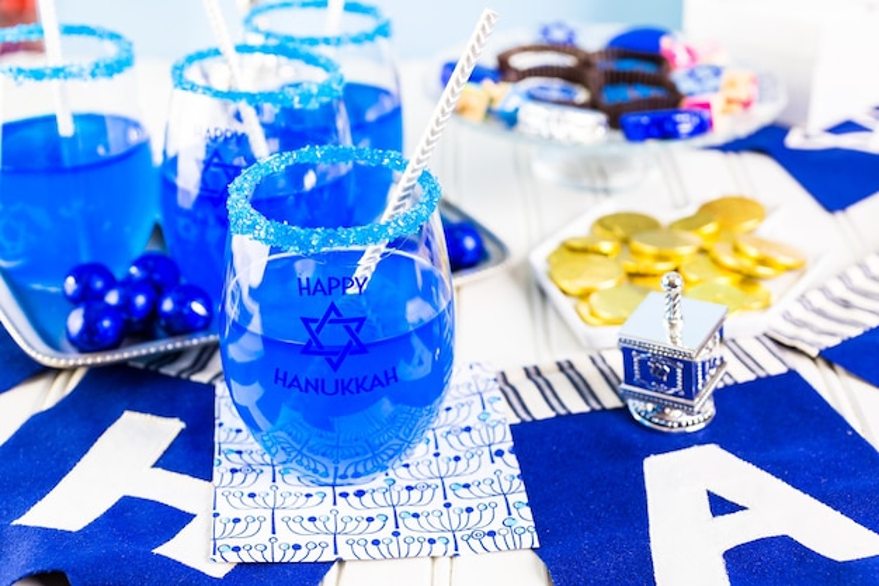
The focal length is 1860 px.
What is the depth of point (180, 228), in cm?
86.0
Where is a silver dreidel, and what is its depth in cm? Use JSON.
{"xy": [673, 359], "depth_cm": 78.4}
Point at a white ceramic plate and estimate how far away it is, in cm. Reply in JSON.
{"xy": [739, 322], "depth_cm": 86.3}
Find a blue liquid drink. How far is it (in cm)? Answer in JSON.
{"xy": [334, 318], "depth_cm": 70.8}
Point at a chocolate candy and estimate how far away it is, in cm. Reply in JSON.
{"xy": [664, 124], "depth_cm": 98.3}
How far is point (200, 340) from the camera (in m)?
0.850
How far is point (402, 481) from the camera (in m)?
0.763
